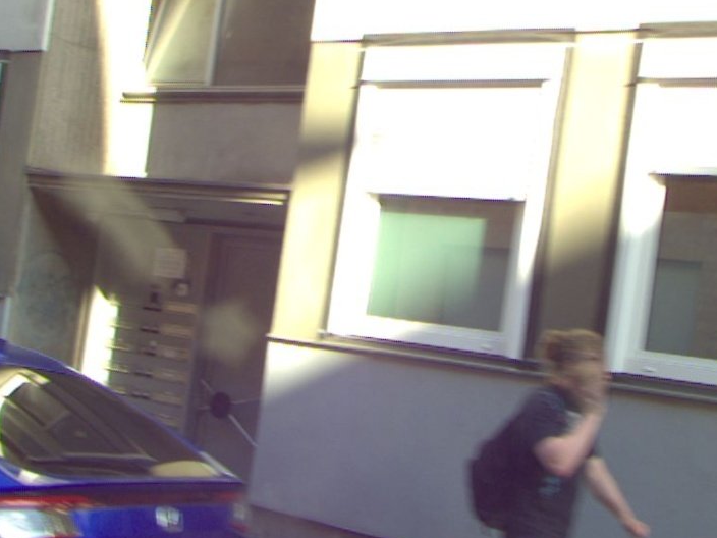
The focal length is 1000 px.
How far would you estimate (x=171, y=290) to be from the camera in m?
7.46

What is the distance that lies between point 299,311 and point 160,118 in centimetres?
246

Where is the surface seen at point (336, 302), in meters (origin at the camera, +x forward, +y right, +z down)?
(5.75, -0.13, 0.19)

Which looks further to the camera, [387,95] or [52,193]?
[52,193]

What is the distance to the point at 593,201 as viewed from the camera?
5.11m

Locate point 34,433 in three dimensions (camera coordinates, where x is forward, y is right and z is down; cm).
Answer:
(346, -113, 55)

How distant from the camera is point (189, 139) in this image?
24.5ft

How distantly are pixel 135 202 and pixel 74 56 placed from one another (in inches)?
47.5

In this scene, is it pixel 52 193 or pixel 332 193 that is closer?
pixel 332 193

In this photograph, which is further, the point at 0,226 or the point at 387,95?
the point at 0,226

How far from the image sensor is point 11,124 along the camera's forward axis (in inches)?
289

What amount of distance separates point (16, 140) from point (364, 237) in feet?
9.78

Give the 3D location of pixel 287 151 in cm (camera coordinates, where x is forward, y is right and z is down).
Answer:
(702, -50, -78)

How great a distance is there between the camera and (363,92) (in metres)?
5.87

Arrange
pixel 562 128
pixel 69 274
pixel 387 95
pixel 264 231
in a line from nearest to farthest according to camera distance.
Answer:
pixel 562 128 < pixel 387 95 < pixel 264 231 < pixel 69 274

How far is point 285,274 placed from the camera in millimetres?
5973

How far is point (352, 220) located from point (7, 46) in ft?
10.8

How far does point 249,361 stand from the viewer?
23.2 ft

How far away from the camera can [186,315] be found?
7396mm

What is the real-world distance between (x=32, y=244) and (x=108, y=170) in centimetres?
89

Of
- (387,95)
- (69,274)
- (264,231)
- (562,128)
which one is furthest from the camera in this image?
(69,274)

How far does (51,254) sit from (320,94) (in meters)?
2.63

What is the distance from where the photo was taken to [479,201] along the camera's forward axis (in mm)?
5542
